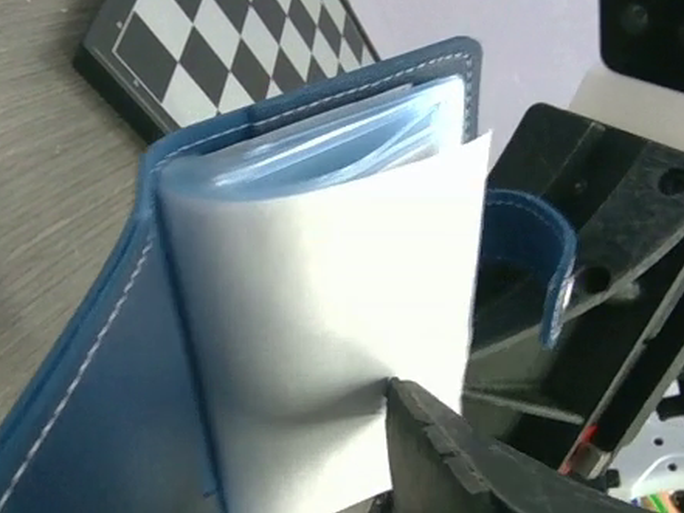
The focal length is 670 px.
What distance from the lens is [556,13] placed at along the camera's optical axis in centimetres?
66.7

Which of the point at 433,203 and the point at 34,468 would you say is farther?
the point at 433,203

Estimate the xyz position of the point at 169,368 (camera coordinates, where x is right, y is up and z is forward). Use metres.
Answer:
(-0.031, -0.020, 0.115)

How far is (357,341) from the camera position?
131mm

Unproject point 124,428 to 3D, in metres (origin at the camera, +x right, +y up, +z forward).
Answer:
(-0.033, -0.026, 0.097)

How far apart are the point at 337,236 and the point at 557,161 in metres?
0.106

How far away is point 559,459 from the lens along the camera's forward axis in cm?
19.8

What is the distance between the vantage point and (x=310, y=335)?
12.6cm

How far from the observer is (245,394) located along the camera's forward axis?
130 millimetres

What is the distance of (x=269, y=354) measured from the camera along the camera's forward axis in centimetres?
12.6

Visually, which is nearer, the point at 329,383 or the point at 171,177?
the point at 171,177

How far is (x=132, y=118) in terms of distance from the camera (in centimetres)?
34.0

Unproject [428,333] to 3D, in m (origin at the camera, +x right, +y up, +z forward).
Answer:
(0.018, -0.016, 0.142)

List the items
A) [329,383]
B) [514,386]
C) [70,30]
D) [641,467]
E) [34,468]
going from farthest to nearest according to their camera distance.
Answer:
1. [641,467]
2. [70,30]
3. [514,386]
4. [329,383]
5. [34,468]

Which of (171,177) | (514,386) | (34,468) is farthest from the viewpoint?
(514,386)

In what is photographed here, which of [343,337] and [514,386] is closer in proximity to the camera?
[343,337]

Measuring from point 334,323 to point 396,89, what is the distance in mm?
47

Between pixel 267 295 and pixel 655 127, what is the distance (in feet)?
0.476

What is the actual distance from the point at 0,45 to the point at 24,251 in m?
0.093

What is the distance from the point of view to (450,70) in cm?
14.2

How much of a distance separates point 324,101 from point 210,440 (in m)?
0.073

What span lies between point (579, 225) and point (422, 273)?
3.33 inches

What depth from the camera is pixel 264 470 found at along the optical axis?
139 mm
